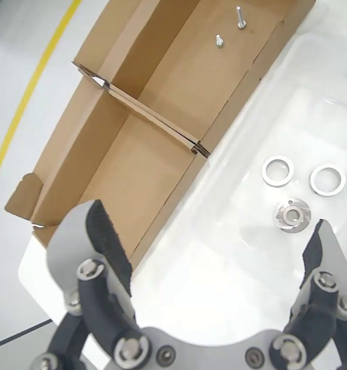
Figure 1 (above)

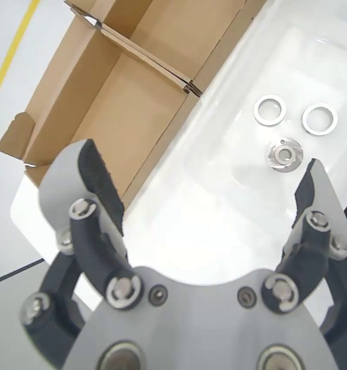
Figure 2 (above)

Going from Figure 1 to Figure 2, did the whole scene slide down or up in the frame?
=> up
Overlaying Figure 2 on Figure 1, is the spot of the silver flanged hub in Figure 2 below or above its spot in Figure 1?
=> above
